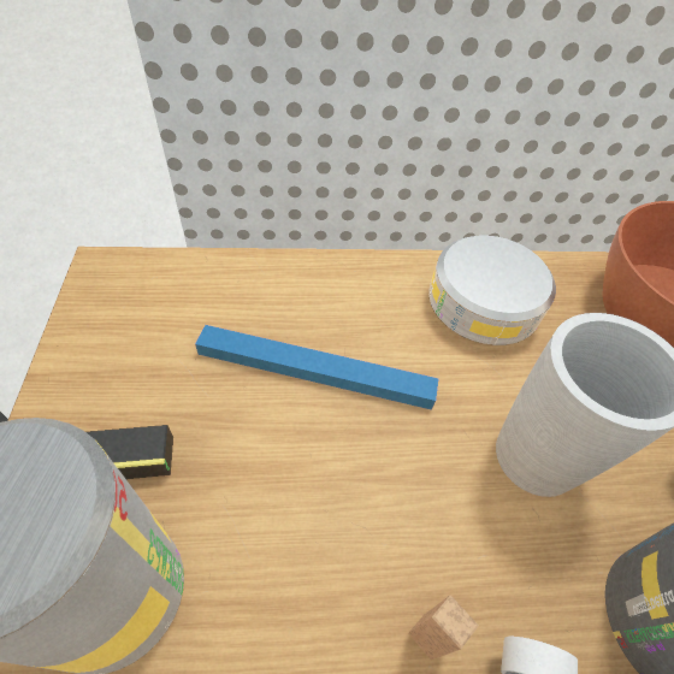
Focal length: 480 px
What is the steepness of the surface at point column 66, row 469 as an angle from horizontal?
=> about 0°
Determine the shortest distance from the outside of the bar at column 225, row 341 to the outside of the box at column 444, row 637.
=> about 116 millimetres
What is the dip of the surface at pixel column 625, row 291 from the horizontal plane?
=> about 76°
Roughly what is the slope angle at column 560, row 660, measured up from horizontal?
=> about 12°
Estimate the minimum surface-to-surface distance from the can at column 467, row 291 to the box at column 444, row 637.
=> about 177 millimetres
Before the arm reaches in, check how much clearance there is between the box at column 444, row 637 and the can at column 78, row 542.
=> about 110 millimetres
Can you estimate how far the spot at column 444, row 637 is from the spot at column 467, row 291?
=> about 207 millimetres
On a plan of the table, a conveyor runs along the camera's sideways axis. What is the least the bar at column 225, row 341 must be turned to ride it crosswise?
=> about 81°
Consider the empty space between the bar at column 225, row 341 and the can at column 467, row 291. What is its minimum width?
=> about 47 millimetres
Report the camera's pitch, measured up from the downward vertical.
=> about 38°
